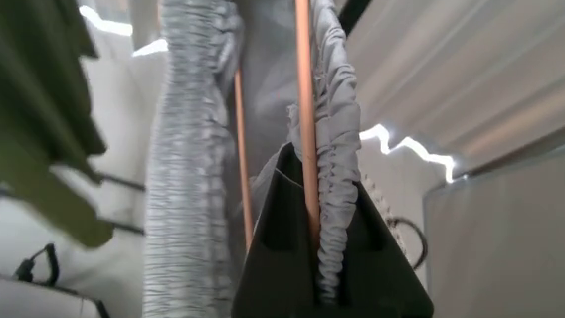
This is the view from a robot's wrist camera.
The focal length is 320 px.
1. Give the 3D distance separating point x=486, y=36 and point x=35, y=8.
46.9 in
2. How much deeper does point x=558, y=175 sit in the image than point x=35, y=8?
24.2 in
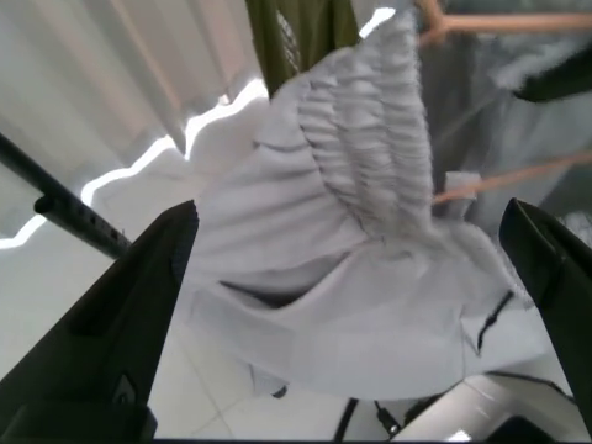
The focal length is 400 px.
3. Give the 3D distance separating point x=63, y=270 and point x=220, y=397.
25.8 in
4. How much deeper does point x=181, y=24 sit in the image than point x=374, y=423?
7.3 in
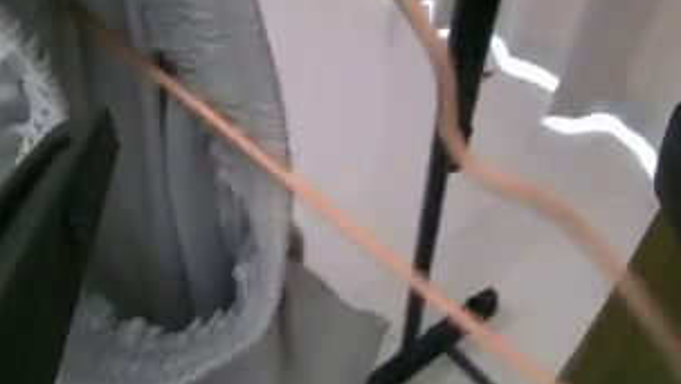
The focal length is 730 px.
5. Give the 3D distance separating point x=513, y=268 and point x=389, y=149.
14.2 in
